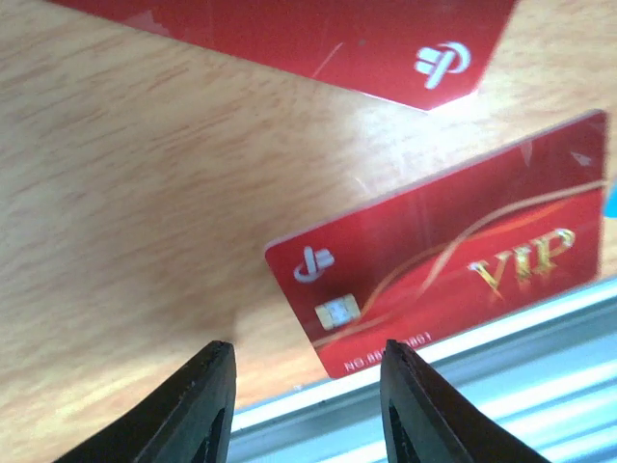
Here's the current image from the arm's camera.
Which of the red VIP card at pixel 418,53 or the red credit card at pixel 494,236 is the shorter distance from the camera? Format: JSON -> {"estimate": "red VIP card"}
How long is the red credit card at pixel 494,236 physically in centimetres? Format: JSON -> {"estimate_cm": 8.5}
